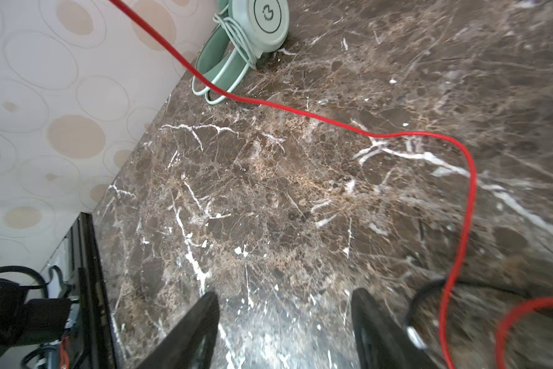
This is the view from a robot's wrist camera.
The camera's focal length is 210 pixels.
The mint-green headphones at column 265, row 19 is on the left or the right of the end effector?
Going by the photo, left.

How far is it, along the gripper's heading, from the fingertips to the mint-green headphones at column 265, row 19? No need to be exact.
Approx. 0.34 meters.

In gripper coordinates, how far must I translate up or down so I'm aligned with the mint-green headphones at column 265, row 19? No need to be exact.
Go 0.15 meters up.

